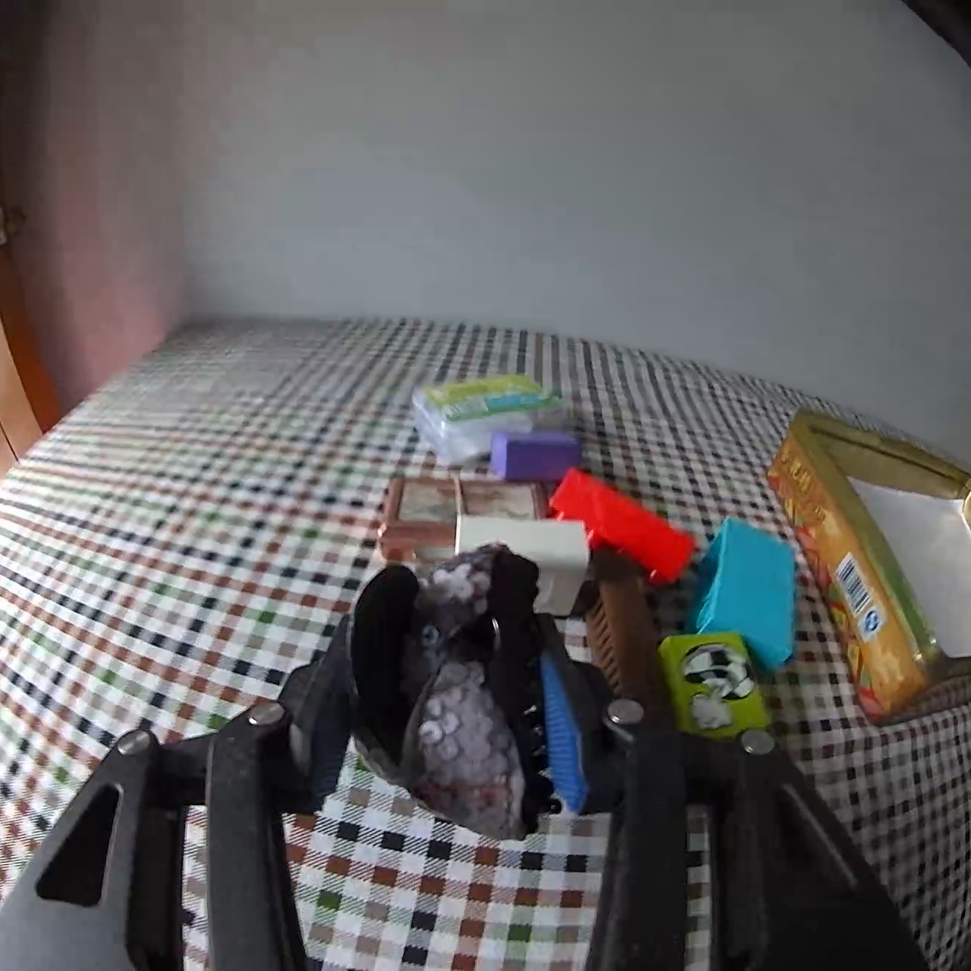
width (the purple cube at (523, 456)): 2 centimetres
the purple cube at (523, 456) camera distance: 21 centimetres
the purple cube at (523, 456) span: 4 centimetres
